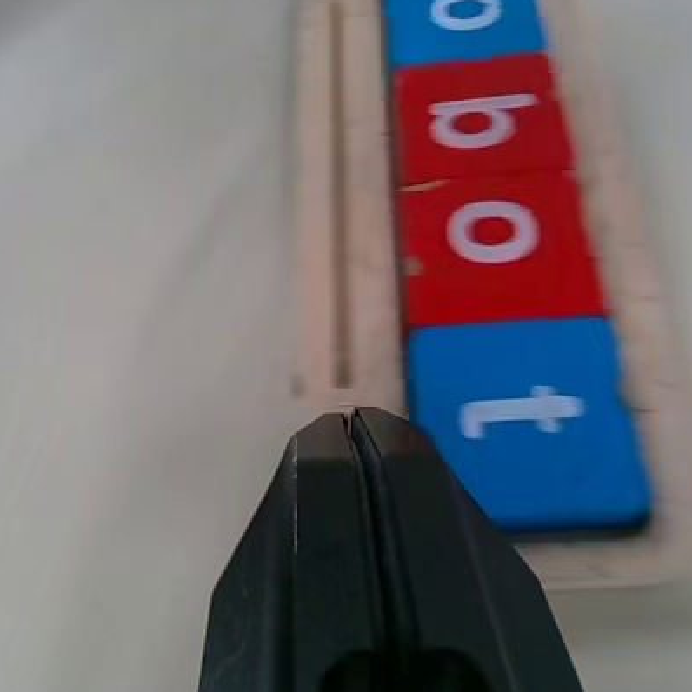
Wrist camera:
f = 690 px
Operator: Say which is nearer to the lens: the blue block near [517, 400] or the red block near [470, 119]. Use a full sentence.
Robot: In the comparison between the blue block near [517, 400] and the red block near [470, 119], the closer to the camera is the blue block.
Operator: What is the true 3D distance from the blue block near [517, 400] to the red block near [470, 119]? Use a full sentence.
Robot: The distance from the blue block near [517, 400] to the red block near [470, 119] is 6.0 cm.
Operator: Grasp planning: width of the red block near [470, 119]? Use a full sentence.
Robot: The red block near [470, 119] is roughly 3.1 cm across.
